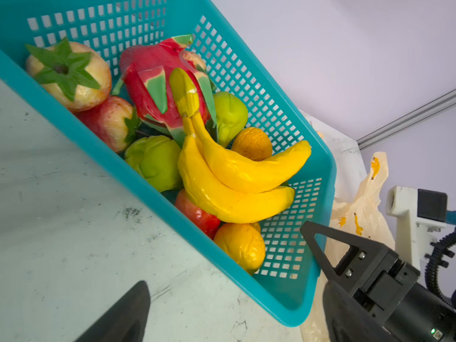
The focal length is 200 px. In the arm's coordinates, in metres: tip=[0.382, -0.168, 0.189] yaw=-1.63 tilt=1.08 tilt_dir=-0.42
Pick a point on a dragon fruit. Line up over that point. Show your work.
Dragon fruit: pixel (148, 72)
Spot straight below the gripper: (147, 298)
Gap right in the picture ≈ -0.059 m
Gap up in the picture ≈ 0.195 m
Picture right, in the arm's axes = (cos(yaw), sin(yaw)) = (cos(-1.63), sin(-1.63)) = (-0.059, -0.998)
Picture up, in the arm's axes = (-sin(yaw), cos(yaw)) = (0.998, -0.059)
Move = gap right × picture right + gap up × picture up = -0.059 × (-0.059, -0.998) + 0.195 × (0.998, -0.059) = (0.198, 0.047) m
New position = tip + move = (0.382, -0.168) + (0.198, 0.047) = (0.580, -0.121) m
Length of the move = √(0.198² + 0.047²) = 0.204 m
Lined up already (within 0.02 m)? 0.204 ≥ 0.02, so no
